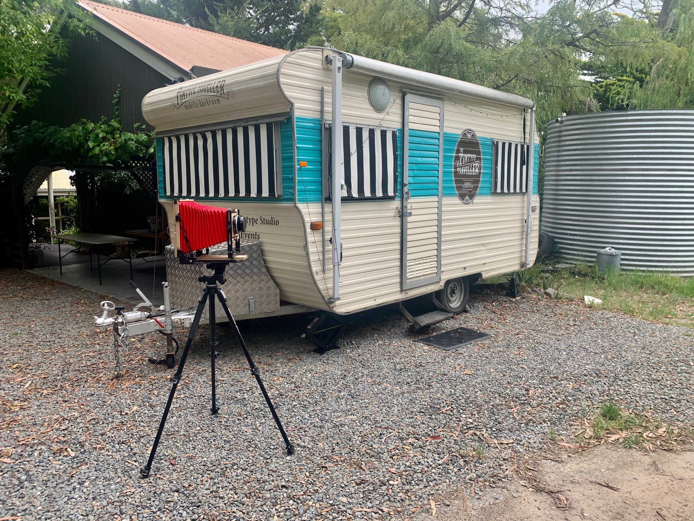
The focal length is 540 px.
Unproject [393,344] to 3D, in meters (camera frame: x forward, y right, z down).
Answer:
(6.04, 0.52, 0.93)

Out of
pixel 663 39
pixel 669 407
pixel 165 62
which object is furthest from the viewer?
pixel 663 39

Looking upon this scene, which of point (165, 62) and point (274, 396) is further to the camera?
point (165, 62)

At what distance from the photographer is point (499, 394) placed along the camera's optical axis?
4.67 metres

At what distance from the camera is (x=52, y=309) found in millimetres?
7734

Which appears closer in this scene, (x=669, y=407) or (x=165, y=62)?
(x=669, y=407)

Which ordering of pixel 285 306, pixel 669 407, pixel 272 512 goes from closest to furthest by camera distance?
pixel 272 512 < pixel 669 407 < pixel 285 306

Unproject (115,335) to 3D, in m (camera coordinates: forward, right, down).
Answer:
(4.84, -2.06, 0.67)

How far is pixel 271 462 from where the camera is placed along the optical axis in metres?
3.48

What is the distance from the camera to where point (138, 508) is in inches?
118

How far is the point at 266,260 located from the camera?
5461 mm

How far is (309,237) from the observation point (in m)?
4.98

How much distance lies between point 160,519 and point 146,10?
942 inches

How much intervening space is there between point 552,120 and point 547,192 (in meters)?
1.39

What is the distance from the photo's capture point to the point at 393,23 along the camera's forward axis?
33.0 ft

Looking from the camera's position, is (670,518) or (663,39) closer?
(670,518)

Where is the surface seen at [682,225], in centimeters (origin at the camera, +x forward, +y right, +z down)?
(944, 581, -61)

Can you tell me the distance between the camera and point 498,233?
302 inches

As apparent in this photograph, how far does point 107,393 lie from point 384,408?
233 centimetres

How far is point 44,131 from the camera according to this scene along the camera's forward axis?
9.89 metres

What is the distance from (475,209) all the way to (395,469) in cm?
446

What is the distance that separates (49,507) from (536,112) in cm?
1068

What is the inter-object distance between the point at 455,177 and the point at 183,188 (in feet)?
10.8
